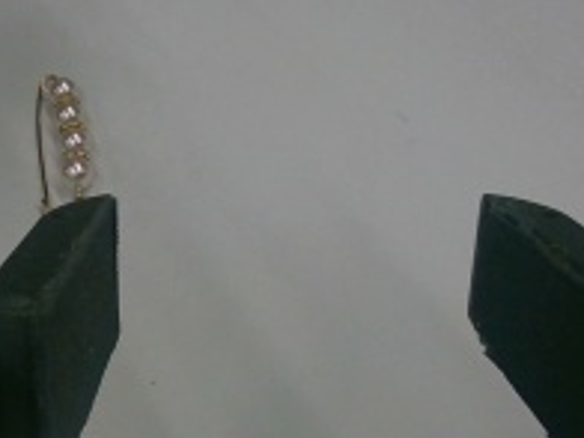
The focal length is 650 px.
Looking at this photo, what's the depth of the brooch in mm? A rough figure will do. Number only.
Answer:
241
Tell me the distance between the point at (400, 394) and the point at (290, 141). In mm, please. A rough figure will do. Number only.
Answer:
104
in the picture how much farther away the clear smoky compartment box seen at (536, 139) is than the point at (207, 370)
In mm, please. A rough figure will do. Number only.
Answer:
Can't see any clear smoky compartment box
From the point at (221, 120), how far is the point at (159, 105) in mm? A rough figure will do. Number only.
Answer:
26
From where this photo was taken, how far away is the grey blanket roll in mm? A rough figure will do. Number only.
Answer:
Not visible
